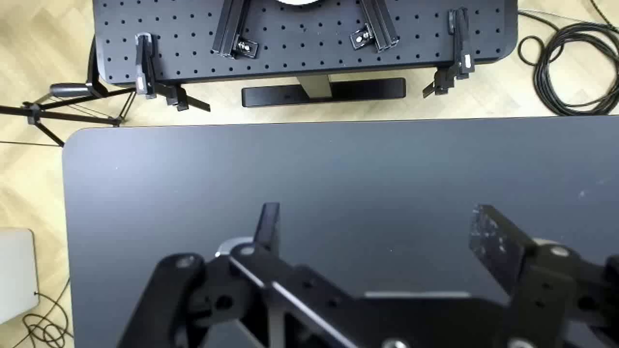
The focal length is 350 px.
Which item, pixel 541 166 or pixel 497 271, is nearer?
pixel 497 271

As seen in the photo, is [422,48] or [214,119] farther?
[214,119]

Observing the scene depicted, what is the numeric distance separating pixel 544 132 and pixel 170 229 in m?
0.63

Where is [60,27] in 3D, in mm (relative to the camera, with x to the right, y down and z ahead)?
(-1119, -663, 1584)

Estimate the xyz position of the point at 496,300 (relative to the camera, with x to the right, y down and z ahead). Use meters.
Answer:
(0.303, 0.205, 0.582)

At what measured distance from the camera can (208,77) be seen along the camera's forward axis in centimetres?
59.4

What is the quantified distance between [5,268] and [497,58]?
6.296 feet

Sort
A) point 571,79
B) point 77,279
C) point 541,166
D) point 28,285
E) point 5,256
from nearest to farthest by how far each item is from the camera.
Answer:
1. point 541,166
2. point 77,279
3. point 571,79
4. point 5,256
5. point 28,285

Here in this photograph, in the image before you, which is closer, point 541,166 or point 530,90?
point 541,166

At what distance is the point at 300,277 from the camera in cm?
9.5

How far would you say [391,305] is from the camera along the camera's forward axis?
0.09 metres

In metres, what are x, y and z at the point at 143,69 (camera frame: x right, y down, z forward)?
(-0.271, -0.171, 0.573)

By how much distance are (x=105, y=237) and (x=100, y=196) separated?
0.239ft

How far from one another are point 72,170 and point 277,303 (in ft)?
2.19

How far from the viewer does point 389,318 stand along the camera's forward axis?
3.15 inches

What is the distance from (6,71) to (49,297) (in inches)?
41.78

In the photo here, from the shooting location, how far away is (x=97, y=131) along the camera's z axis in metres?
0.61

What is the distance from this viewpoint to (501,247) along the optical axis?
0.441 ft

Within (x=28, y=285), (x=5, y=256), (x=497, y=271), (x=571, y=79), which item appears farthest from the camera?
(x=28, y=285)

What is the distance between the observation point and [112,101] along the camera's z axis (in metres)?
1.54

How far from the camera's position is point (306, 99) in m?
1.36

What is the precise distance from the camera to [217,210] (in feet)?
2.00

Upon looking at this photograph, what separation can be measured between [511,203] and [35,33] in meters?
1.99
